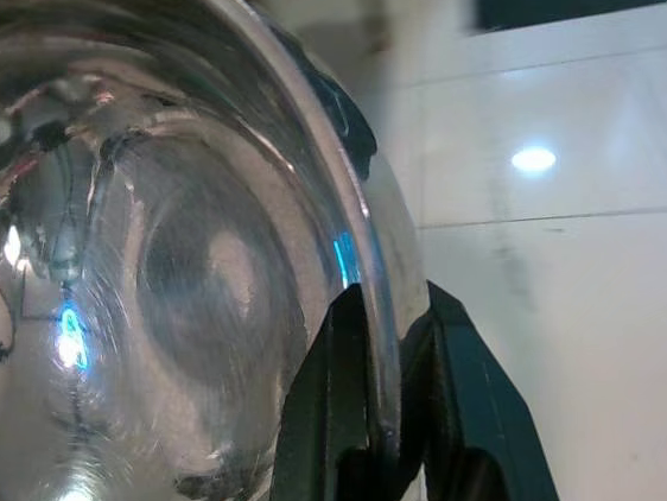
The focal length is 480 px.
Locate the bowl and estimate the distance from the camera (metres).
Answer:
(157, 278), 0.138 metres

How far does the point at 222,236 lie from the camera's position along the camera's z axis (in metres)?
0.129

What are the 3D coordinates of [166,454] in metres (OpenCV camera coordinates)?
(-0.046, 0.056, 0.135)

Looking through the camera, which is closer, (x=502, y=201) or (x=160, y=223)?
(x=160, y=223)

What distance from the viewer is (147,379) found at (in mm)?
138

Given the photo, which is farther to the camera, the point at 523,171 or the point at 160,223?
the point at 523,171

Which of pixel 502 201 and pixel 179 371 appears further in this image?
pixel 502 201

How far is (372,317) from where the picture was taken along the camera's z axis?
0.070 meters

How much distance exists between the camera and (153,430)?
0.137m

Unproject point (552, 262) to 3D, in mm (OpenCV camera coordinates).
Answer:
(410, 23, 901)

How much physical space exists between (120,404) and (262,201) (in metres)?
0.075

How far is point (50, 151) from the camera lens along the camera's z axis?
0.149 m

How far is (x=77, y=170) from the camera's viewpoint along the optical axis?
0.481 ft

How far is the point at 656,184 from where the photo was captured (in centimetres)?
93.9

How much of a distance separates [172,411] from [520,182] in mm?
1018

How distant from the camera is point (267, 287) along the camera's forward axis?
12.3cm

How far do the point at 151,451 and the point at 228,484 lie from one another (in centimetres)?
2.6

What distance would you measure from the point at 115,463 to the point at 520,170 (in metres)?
1.051
